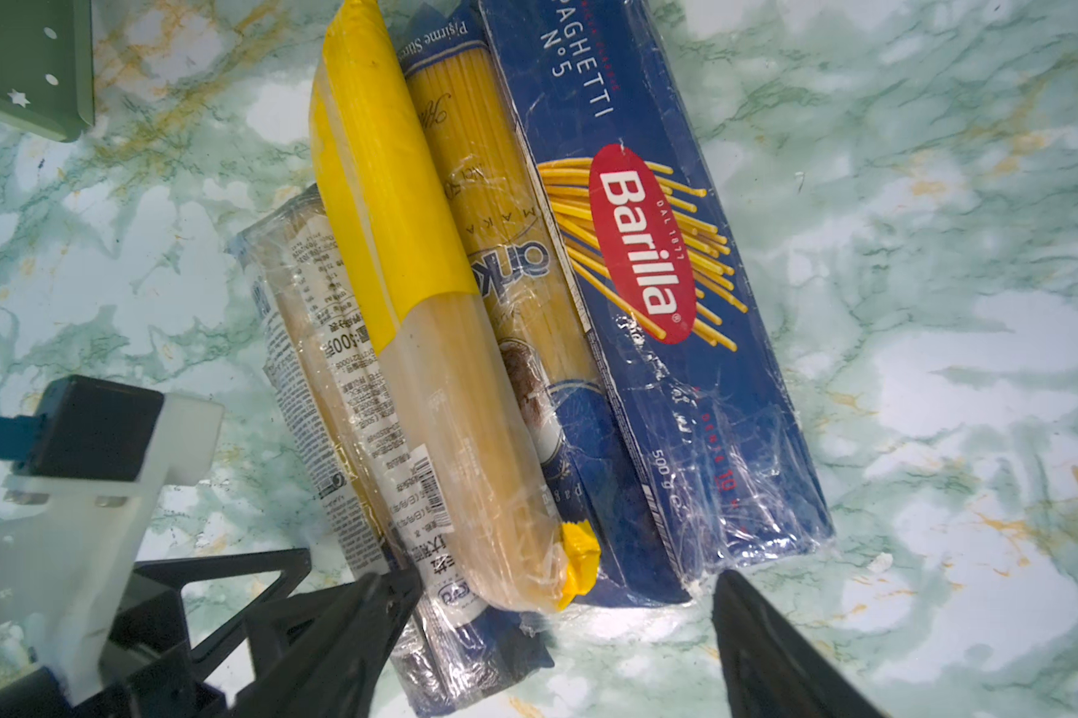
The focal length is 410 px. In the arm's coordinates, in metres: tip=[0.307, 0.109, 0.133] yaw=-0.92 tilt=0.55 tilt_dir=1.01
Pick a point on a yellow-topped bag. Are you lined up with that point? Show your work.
Yellow-topped bag: pixel (391, 210)
Where the gripper would land: (584, 492)
Error right in the picture: about -0.077 m
Error up in the picture: about 0.110 m
Picture right, in the arm's axes = (cos(yaw), sin(yaw)) = (cos(-0.92), sin(-0.92)) = (0.606, -0.796)
Picture up, in the arm's axes = (-sin(yaw), cos(yaw)) = (0.796, 0.606)
Move = error right * picture right + error up * picture up = -0.077 * (0.606, -0.796) + 0.110 * (0.796, 0.606) = (0.041, 0.128) m
Goal = tip + move = (0.307, 0.109) + (0.041, 0.128) = (0.348, 0.237) m
Length of the move = sqrt(0.041^2 + 0.128^2) = 0.134 m
Lined up (within 0.02 m)? 0.134 >= 0.02, so no
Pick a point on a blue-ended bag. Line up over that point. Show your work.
Blue-ended bag: pixel (500, 210)
Where the gripper would land: (584, 492)
Error right in the picture: about -0.040 m
Error up in the picture: about 0.118 m
Picture right, in the arm's axes = (cos(yaw), sin(yaw)) = (cos(-0.92), sin(-0.92)) = (0.606, -0.796)
Picture up, in the arm's axes = (-sin(yaw), cos(yaw)) = (0.796, 0.606)
Move = error right * picture right + error up * picture up = -0.040 * (0.606, -0.796) + 0.118 * (0.796, 0.606) = (0.070, 0.103) m
Goal = tip + move = (0.307, 0.109) + (0.070, 0.103) = (0.377, 0.212) m
Length of the move = sqrt(0.070^2 + 0.103^2) = 0.125 m
Lined up before moving (within 0.02 m)? 0.125 >= 0.02, so no
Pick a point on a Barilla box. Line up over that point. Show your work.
Barilla box: pixel (660, 268)
Where the gripper would land: (584, 492)
Error right in the picture: about 0.032 m
Error up in the picture: about 0.086 m
Picture right, in the arm's axes = (cos(yaw), sin(yaw)) = (cos(-0.92), sin(-0.92)) = (0.606, -0.796)
Picture up, in the arm's axes = (-sin(yaw), cos(yaw)) = (0.796, 0.606)
Move = error right * picture right + error up * picture up = 0.032 * (0.606, -0.796) + 0.086 * (0.796, 0.606) = (0.088, 0.027) m
Goal = tip + move = (0.307, 0.109) + (0.088, 0.027) = (0.395, 0.136) m
Length of the move = sqrt(0.088^2 + 0.027^2) = 0.092 m
Lined up before moving (within 0.02 m)? 0.092 >= 0.02, so no
